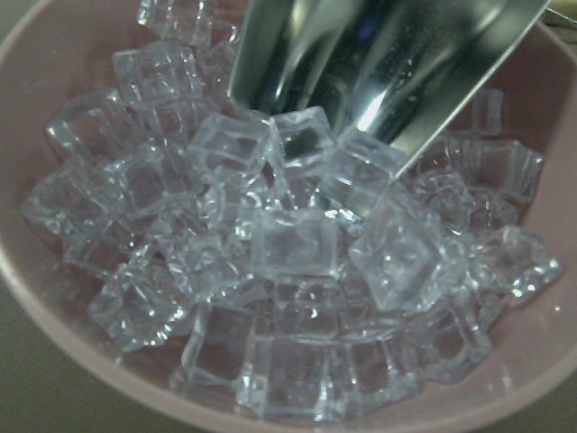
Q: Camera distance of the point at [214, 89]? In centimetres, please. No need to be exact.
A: Around 18 centimetres.
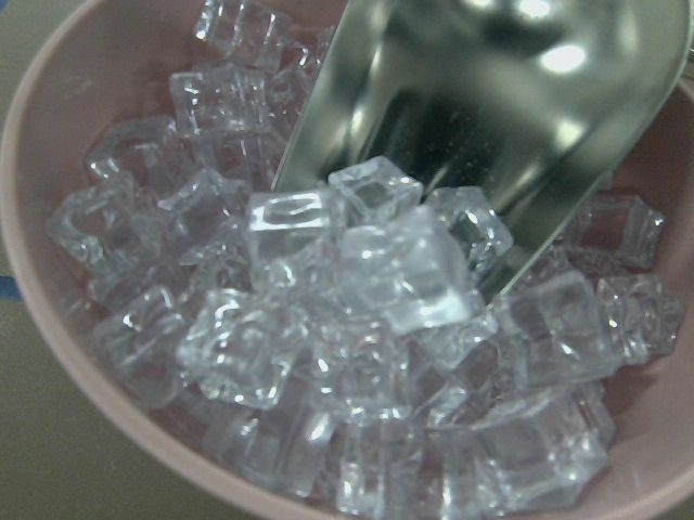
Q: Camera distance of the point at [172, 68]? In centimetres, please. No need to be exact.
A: Around 18 centimetres.
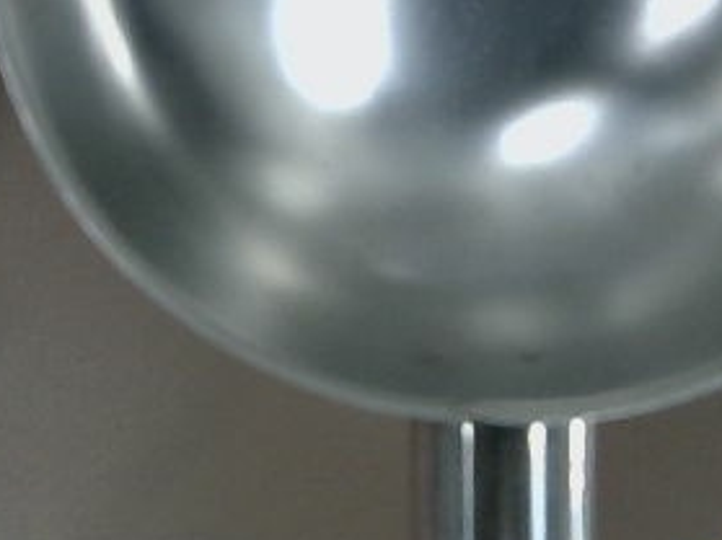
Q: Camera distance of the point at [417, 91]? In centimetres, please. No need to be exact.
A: Around 12 centimetres.
